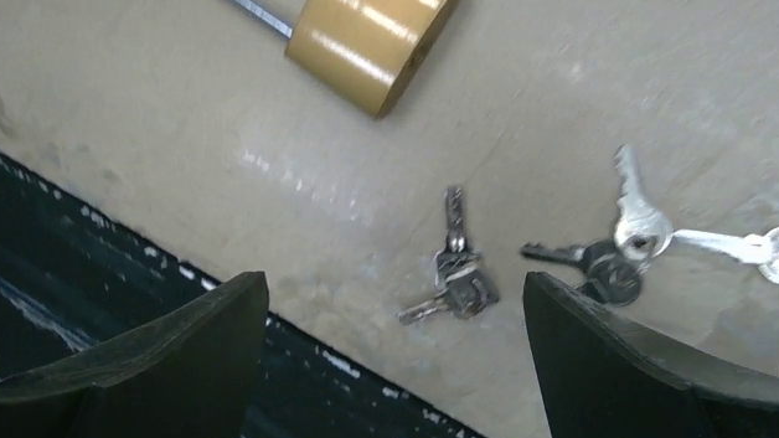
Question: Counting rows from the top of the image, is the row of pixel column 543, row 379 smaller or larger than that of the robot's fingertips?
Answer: The row number is larger for pixel column 543, row 379.

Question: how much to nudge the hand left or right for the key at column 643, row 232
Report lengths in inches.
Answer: That's 3.5 in right.

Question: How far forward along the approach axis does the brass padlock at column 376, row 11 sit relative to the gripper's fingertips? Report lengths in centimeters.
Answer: 9.3 cm from the fingertips.

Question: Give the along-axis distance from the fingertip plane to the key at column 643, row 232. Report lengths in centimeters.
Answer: About 3.8 cm along the axis.

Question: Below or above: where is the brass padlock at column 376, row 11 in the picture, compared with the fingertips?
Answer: The brass padlock at column 376, row 11 appears above the fingertips in the picture.

